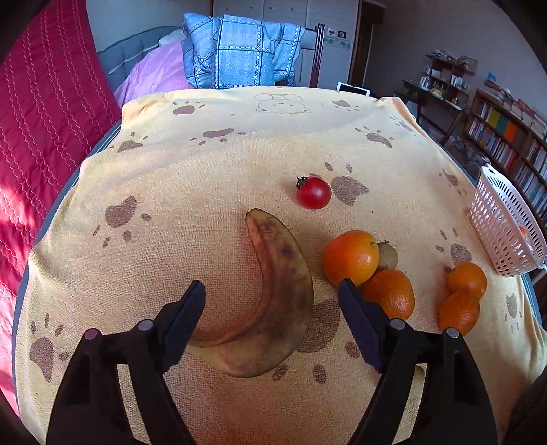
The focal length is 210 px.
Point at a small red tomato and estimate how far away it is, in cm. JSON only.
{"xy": [314, 193], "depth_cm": 17.2}
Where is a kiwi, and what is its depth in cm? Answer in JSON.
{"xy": [388, 254], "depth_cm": 13.4}
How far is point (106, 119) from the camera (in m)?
0.60
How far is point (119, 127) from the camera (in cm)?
32.1
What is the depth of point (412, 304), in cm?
10.5
